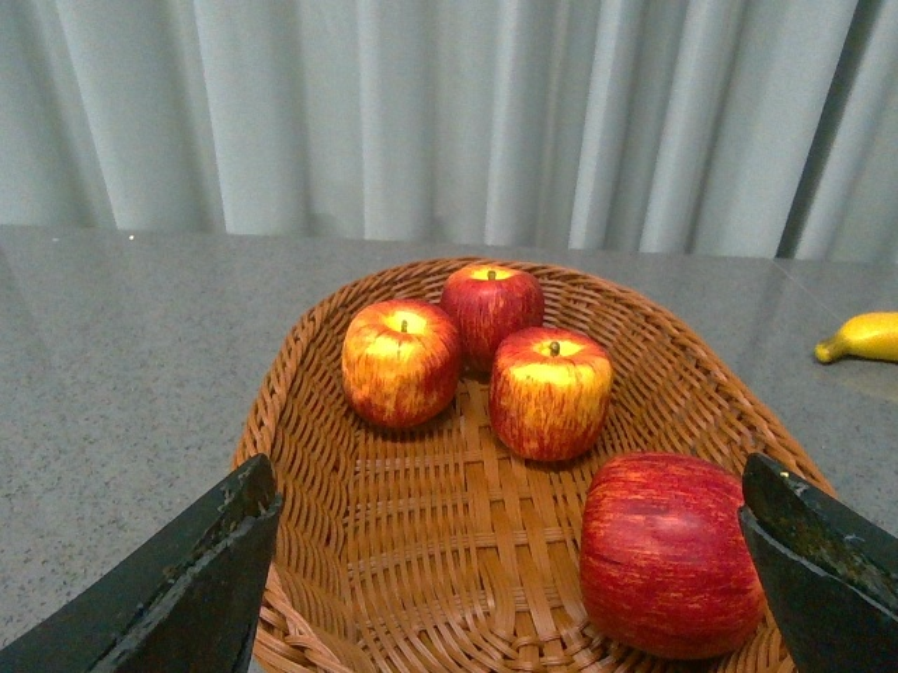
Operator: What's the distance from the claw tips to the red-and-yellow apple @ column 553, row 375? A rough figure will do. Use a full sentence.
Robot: From the end effector fingertips to the red-and-yellow apple @ column 553, row 375 it is 18 centimeters.
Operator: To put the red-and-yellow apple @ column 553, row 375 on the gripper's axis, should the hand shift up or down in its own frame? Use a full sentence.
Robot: In the gripper's own frame, the vertical direction toward the red-and-yellow apple @ column 553, row 375 is down.
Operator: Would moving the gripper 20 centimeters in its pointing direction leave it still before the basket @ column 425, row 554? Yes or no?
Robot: no
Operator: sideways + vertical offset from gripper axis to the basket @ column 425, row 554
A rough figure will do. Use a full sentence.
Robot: Aligning the claw with the basket @ column 425, row 554 in the gripper's frame takes 2 centimeters left and 14 centimeters down.
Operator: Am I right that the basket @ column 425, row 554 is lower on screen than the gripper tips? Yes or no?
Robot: Yes.
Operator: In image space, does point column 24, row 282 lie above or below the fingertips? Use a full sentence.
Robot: In the picture, point column 24, row 282 is above the fingertips.
